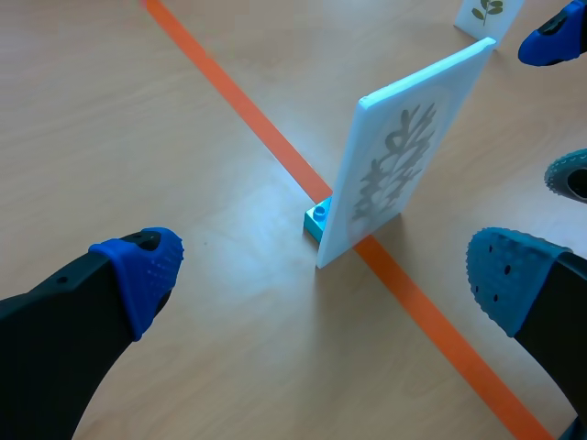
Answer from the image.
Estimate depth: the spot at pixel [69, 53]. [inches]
13.5
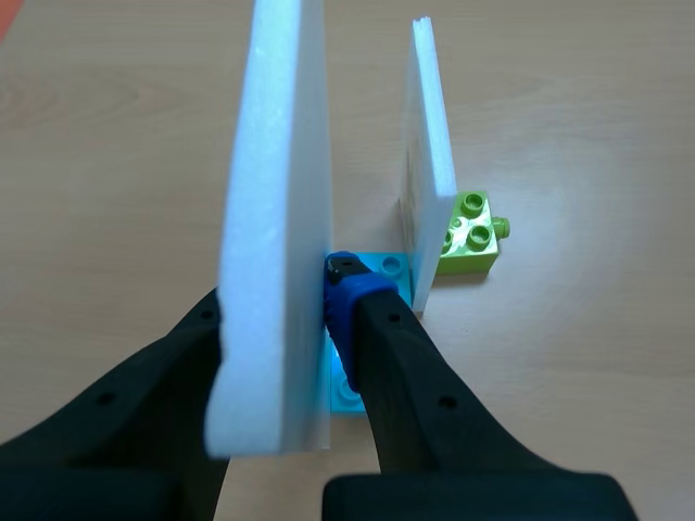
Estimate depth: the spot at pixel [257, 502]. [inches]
6.8
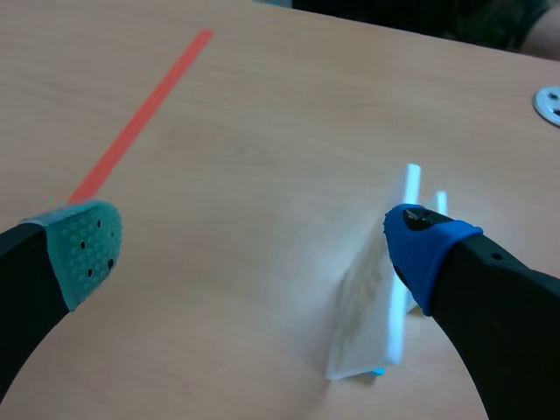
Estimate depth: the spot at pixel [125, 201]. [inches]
13.2
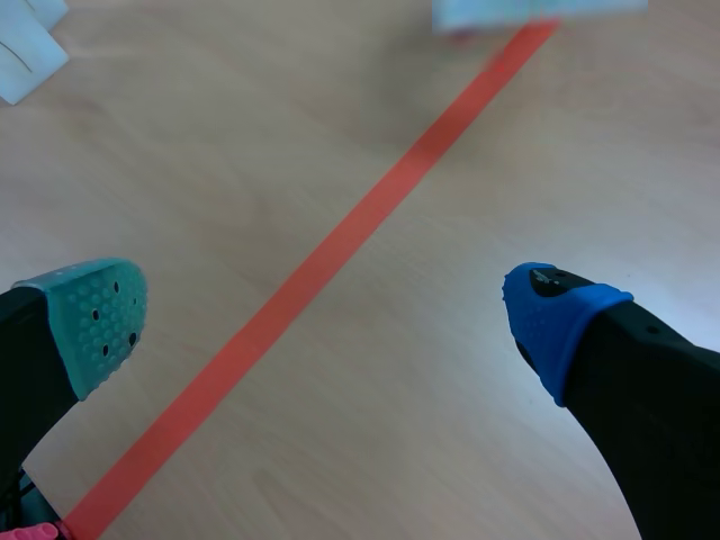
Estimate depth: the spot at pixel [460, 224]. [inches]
10.6
